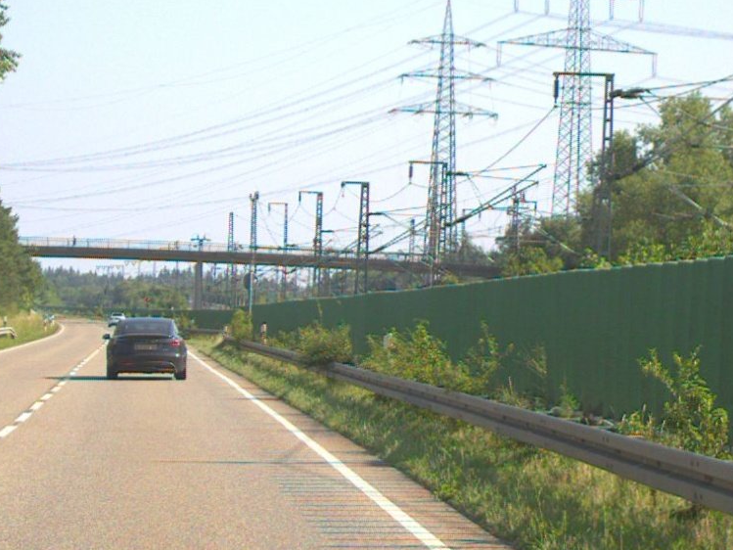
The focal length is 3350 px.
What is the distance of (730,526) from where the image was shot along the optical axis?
21.2 metres

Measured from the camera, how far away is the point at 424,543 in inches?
880

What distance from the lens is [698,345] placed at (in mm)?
23860

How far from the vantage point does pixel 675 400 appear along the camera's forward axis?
80.5ft

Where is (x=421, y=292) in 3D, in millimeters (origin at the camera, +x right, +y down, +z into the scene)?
(838, 267, 51365)

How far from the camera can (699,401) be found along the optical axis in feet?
77.9

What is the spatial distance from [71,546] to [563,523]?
3.38 m

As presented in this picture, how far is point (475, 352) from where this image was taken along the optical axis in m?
41.8

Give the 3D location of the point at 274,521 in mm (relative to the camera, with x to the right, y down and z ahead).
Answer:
(-678, 1802, 24677)

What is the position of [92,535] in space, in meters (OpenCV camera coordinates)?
(-1.84, 1.74, 22.43)

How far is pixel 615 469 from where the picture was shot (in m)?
27.5

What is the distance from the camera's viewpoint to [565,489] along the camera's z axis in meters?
26.0

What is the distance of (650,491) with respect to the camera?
24920 mm
